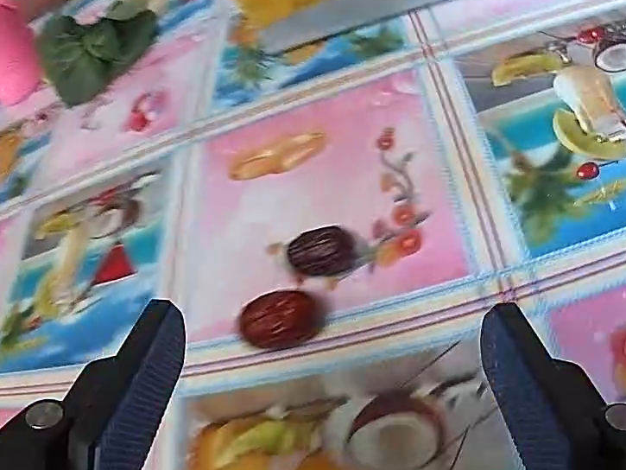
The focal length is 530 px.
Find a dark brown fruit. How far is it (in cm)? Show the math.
Location: (283, 319)
Edges: (272, 292), (286, 347)
Span in the image = sqrt((286 - 272)^2 + (347 - 292)^2) = 57 px
True span: about 2.2 cm
Distance = focal length * true span / span in the image = 530 * 2.2 / 57 = 20.5 cm
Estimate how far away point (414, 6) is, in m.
0.31
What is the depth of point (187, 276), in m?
0.24
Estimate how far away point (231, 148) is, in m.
0.29
